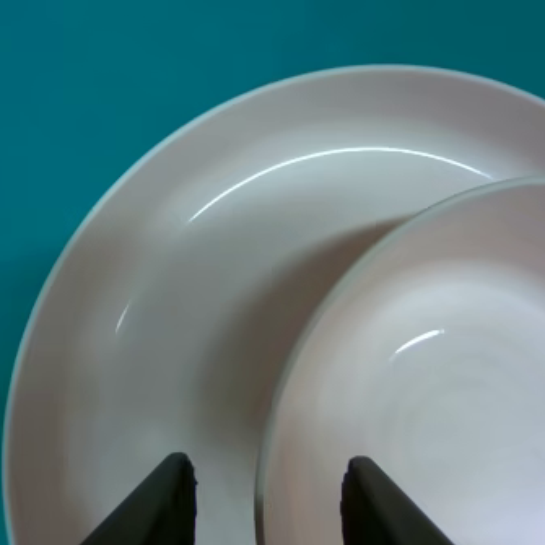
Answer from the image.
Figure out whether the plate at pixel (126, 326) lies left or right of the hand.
Left

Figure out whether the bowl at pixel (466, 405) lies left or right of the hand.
Right

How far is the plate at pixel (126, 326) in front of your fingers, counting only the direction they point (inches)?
About 1.9in

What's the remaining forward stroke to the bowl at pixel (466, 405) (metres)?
About 0.046m

